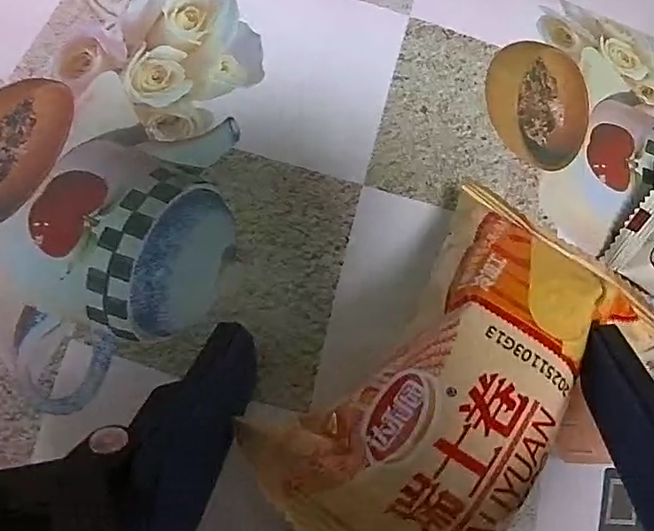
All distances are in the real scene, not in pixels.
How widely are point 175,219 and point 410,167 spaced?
0.227ft

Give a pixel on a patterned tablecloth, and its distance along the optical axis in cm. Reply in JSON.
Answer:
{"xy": [328, 80], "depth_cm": 16.2}

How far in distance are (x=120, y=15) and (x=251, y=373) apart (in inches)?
4.95

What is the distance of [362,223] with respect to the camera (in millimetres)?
149

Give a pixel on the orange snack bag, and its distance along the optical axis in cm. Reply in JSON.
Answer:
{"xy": [461, 414], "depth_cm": 9.4}

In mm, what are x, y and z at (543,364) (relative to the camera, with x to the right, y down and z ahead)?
(40, 20, 97)

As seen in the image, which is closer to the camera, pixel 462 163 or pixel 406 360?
pixel 406 360

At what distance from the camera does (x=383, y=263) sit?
146 millimetres

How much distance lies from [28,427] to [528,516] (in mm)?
125

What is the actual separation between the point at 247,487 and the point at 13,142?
117 mm

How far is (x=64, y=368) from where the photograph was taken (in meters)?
0.123

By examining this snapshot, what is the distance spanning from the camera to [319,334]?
13.7 cm

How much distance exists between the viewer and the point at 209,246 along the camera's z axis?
0.142 metres

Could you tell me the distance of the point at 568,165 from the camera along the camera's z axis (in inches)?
6.44

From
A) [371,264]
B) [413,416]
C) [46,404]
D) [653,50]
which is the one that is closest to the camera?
[413,416]

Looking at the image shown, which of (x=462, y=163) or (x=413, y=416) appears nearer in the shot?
(x=413, y=416)

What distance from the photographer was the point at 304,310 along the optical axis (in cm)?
13.8

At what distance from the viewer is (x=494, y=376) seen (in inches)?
3.77

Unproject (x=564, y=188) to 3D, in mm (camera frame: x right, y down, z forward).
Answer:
(75, -23, 161)
